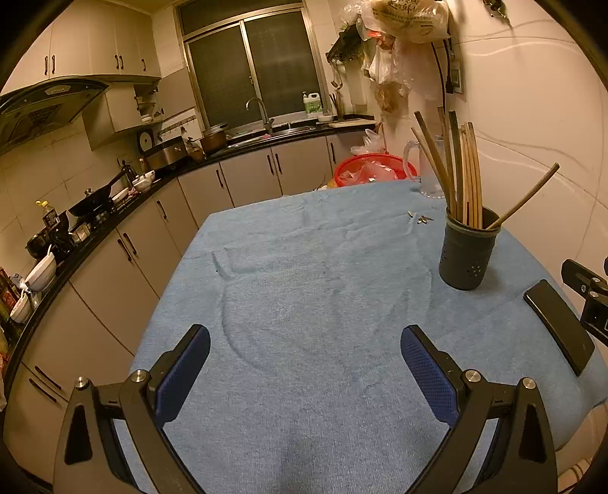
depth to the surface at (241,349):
27.3 cm
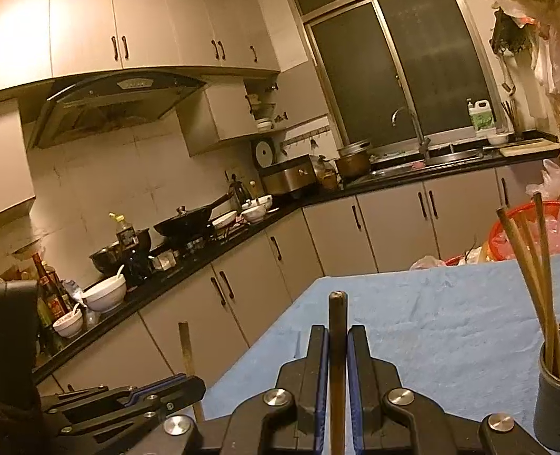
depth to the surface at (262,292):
154.3 cm
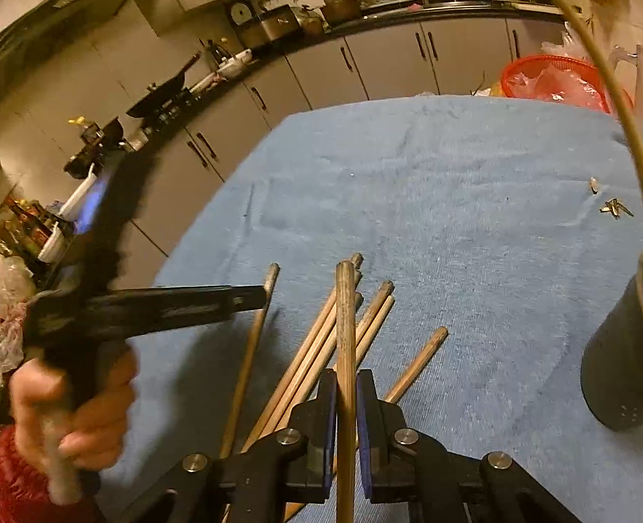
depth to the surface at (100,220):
12.6 cm
